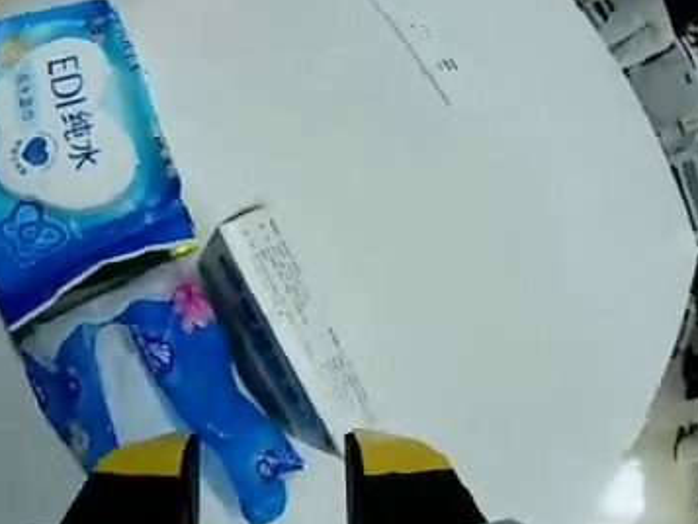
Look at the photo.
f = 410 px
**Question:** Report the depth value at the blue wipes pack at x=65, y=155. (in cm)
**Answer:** roughly 15.7 cm

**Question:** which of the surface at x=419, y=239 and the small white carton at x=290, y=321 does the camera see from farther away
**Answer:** the surface at x=419, y=239

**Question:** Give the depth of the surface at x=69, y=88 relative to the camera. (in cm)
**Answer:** roughly 16.4 cm

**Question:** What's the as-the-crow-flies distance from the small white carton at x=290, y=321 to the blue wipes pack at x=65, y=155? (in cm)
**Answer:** roughly 13.3 cm

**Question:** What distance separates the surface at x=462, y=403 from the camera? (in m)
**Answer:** roughly 0.276 m

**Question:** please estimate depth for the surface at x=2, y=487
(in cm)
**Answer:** roughly 13.8 cm

